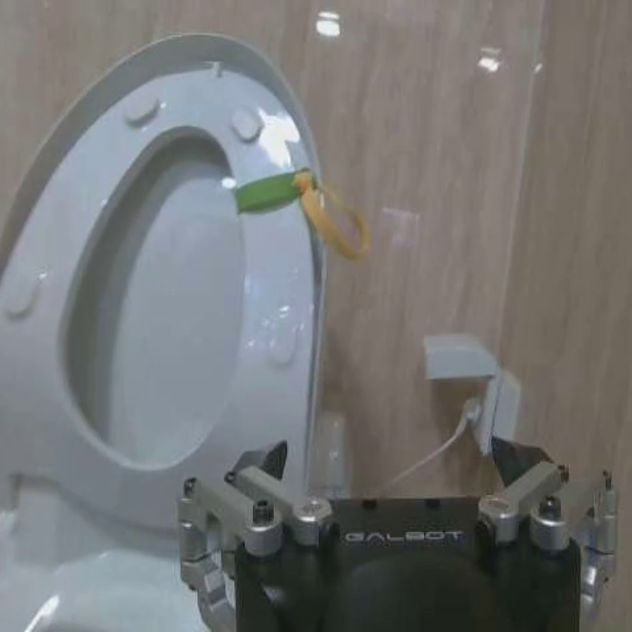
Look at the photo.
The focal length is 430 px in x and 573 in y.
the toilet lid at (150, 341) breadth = 36.0cm.
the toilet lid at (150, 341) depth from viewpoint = 51.5cm.
